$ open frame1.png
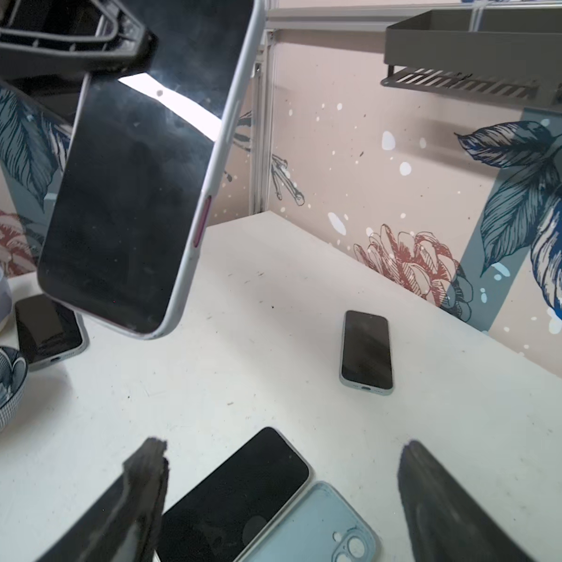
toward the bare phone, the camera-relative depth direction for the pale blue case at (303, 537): farther
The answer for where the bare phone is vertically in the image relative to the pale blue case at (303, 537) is up.
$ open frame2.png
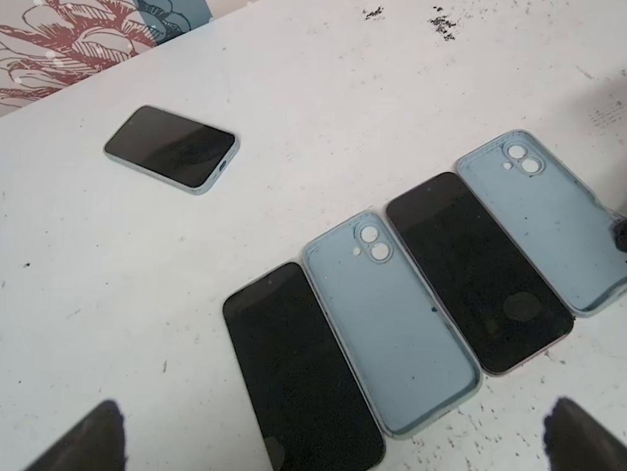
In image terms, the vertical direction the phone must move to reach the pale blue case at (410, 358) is up.
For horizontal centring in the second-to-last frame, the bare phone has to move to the left.
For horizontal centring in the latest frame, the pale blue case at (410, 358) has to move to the left.
